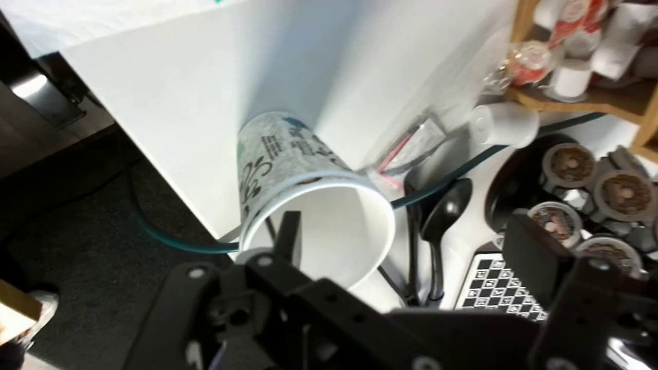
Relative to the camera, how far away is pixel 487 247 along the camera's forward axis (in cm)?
53.4

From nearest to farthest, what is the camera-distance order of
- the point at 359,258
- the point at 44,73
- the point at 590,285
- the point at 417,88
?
the point at 590,285 < the point at 359,258 < the point at 417,88 < the point at 44,73

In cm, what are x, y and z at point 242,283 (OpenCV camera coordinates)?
(-2.6, 2.9, 11.2)

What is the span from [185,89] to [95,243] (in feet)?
4.265

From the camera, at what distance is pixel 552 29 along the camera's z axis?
1.058 feet

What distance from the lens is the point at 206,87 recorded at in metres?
0.260

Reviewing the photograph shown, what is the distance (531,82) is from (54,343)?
71.32 inches

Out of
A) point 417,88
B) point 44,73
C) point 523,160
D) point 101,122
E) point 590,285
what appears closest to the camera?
point 590,285

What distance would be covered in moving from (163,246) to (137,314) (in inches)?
13.88

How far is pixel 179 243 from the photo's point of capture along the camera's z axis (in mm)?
346

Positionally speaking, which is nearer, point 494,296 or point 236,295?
point 236,295

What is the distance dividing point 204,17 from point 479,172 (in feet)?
1.086

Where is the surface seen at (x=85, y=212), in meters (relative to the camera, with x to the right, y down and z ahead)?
(-0.808, 0.086, 1.237)

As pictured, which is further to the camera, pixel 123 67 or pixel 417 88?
pixel 417 88

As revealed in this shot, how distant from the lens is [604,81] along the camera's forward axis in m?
0.335

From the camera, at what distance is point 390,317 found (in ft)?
0.305

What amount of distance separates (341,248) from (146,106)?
16.0 cm

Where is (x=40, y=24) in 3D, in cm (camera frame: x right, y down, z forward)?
(-15.7, -8.7, 20.3)

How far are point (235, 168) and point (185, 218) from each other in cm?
119.6

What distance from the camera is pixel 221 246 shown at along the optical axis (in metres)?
0.338

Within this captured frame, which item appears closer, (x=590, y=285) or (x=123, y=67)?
(x=590, y=285)

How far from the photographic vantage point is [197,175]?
295 mm

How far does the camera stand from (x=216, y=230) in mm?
331
